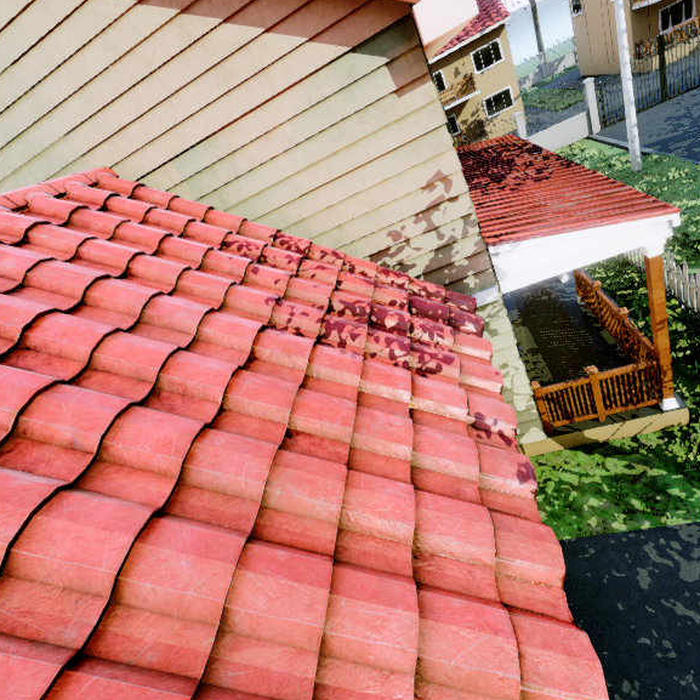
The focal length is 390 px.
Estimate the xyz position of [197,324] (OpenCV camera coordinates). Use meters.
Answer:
(-1.13, -0.20, 2.88)

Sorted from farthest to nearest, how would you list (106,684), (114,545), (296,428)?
(296,428), (114,545), (106,684)

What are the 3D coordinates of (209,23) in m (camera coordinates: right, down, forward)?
(-1.38, -3.21, 3.72)

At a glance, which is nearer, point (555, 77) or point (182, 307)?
point (182, 307)

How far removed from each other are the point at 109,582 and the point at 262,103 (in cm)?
435

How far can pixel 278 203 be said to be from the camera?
15.2 ft

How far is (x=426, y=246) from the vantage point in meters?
4.75

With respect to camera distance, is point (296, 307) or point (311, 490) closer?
point (311, 490)

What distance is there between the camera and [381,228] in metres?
4.69

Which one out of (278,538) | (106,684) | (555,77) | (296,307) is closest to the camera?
(106,684)

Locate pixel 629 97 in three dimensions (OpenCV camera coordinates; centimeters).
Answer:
(900, -816, 1208)

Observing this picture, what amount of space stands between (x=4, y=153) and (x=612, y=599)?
908cm

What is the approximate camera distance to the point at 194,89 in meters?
4.06

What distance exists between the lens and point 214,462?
2080 millimetres

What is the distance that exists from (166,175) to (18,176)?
1958 mm

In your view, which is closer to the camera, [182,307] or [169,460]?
[169,460]

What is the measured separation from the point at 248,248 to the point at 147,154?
71.0 inches

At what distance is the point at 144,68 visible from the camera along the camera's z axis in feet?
13.1

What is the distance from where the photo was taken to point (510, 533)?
89.7 inches

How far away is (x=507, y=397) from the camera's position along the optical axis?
5.94 meters

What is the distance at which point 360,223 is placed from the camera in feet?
15.4

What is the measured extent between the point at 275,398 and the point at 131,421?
816mm

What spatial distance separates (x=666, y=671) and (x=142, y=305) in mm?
6113
